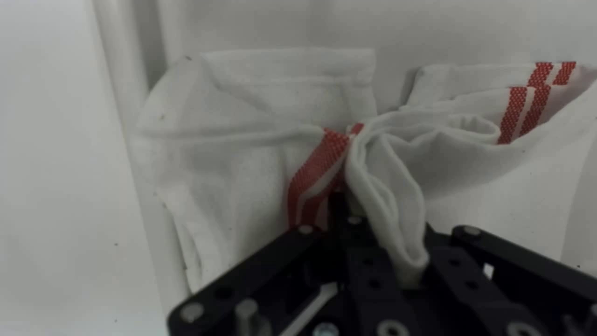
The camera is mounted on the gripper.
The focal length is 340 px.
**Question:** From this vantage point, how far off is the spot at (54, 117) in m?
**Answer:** 0.158 m

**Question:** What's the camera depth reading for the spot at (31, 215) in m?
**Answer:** 0.174 m

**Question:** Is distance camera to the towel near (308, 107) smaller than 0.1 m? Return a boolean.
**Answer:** false

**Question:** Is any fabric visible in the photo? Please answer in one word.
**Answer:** Yes

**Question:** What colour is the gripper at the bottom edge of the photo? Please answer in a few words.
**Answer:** Mostly black

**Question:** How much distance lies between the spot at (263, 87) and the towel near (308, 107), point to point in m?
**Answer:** 0.022 m

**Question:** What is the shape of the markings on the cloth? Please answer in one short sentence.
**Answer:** The markings on the cloth are shaped like stripes.

